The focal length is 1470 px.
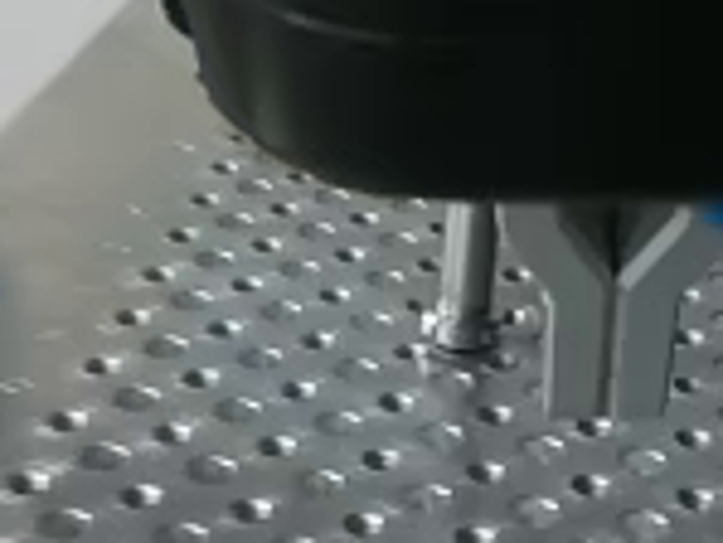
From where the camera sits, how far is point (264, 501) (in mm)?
266

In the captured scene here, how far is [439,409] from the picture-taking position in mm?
293

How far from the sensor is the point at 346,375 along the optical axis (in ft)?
1.002

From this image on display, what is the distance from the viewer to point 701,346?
31.9 cm

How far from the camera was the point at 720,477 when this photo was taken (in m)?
0.277

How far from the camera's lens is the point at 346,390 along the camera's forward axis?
298mm

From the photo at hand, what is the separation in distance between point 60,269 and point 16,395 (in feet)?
0.169

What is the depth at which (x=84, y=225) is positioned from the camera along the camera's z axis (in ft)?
1.173

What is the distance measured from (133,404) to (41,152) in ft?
0.388

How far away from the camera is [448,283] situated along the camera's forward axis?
31.1 cm

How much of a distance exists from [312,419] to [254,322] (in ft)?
0.129

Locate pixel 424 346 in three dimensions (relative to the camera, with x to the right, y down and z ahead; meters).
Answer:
(0.013, 0.016, 0.314)

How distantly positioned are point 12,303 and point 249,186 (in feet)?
0.261

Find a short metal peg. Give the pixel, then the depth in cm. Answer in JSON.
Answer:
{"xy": [468, 283], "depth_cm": 30.8}

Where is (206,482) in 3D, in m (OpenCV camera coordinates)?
(-0.028, 0.039, 0.273)
